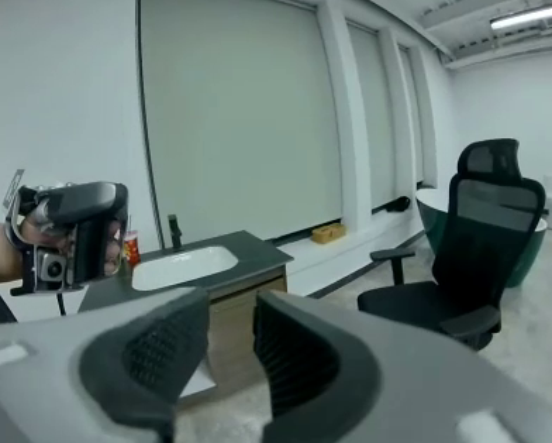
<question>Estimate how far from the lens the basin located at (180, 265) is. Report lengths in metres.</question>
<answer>The estimated depth of the basin located at (180, 265) from the camera is 0.853 metres.</answer>
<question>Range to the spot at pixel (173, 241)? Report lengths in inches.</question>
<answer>Measured from the camera, the spot at pixel (173, 241) is 37.5 inches away.</answer>
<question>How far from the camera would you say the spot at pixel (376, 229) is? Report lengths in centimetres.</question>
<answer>The estimated depth of the spot at pixel (376, 229) from the camera is 192.3 centimetres.</answer>
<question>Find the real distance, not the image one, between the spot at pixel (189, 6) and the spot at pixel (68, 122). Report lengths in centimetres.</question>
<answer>In the real scene, the spot at pixel (189, 6) and the spot at pixel (68, 122) are separated by 110.8 centimetres, point to point.</answer>
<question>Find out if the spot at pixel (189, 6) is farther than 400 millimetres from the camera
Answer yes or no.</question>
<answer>Yes</answer>
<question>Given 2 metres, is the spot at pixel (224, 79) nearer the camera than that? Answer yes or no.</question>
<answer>Yes</answer>
